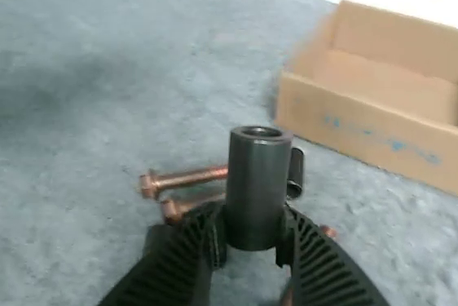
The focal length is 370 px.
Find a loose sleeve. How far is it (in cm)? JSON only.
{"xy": [294, 172], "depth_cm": 24.1}
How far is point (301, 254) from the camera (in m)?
0.100
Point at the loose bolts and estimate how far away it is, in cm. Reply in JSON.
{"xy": [183, 180], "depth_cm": 23.9}
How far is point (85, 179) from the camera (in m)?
0.243
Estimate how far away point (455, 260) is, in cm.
22.0
